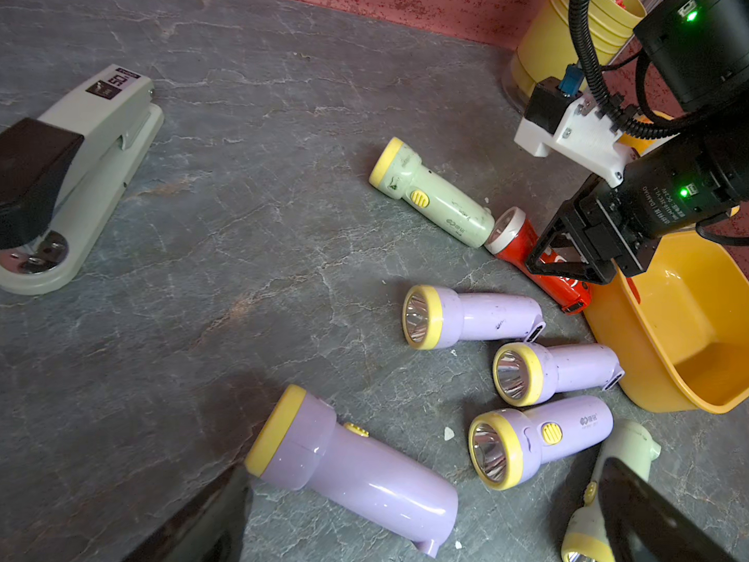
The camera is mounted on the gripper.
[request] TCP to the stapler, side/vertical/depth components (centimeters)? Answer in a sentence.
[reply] You'd move 18.6 cm left, 4.6 cm up and 10.2 cm forward.
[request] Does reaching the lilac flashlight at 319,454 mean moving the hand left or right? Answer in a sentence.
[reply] The answer is left.
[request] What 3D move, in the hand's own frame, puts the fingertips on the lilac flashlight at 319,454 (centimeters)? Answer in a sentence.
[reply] The TCP reaches the lilac flashlight at 319,454 after a tool-frame translation of 5.5 cm left, 7.0 cm down and 6.2 cm forward.
